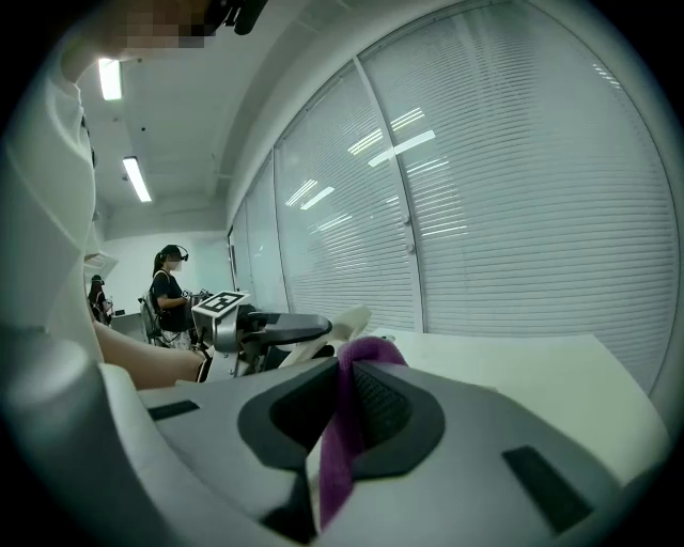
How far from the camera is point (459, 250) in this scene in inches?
18.52

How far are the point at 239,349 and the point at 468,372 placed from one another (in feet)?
1.56

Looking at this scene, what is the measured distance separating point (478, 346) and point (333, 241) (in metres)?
0.79

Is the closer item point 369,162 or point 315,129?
point 369,162

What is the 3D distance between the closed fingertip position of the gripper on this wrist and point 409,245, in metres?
0.55

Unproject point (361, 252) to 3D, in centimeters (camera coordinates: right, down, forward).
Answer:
(8.7, -10.3, 75.5)

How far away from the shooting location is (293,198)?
1.14m

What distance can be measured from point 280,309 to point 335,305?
0.85 metres

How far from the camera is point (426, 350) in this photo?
0.45 meters

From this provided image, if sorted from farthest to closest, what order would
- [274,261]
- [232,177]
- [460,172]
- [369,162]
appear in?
[232,177] > [274,261] > [369,162] > [460,172]

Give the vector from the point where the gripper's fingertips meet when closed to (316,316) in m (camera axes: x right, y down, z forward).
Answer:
(-0.026, 0.001, 0.092)

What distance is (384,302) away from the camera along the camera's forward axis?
2.303 feet

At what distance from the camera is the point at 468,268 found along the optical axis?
456mm

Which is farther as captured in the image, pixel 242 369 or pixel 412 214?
pixel 412 214

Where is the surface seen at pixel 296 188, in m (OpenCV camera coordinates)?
(-0.350, -0.642, 1.099)

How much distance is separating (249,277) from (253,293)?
0.27 meters

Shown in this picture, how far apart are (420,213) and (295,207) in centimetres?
91.5

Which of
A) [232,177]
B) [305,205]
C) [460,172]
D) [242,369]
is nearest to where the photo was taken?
[242,369]

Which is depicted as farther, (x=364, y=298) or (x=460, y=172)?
(x=364, y=298)

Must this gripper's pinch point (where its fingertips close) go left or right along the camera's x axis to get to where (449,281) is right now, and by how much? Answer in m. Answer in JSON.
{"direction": "right", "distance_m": 0.377}

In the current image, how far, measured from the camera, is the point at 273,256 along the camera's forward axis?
4.928 feet

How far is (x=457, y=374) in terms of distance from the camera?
1.011ft

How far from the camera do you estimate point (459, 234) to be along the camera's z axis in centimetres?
46.3

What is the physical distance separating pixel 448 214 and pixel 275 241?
1380mm

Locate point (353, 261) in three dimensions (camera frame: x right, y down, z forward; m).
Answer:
(0.049, -0.066, 0.800)

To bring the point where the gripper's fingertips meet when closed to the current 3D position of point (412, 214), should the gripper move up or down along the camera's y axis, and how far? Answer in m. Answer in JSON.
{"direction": "up", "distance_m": 0.282}

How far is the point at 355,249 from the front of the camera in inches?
30.78
